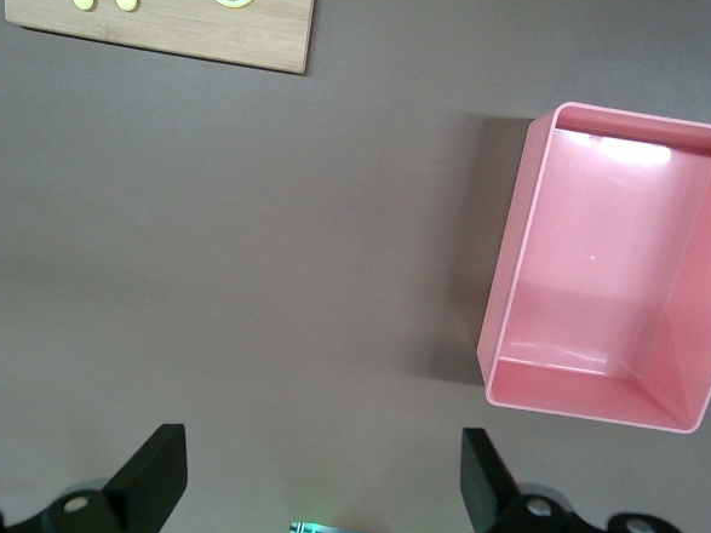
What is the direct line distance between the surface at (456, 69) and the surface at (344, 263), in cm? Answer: approx 26.0cm
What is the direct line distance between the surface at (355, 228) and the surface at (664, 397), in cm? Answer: approx 42.9cm
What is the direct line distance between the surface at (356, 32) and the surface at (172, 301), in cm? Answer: approx 39.8cm
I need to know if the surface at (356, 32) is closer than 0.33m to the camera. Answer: no
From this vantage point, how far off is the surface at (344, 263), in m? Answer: About 0.586m from the camera.
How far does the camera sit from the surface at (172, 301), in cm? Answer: It's roughly 60.8cm from the lens.
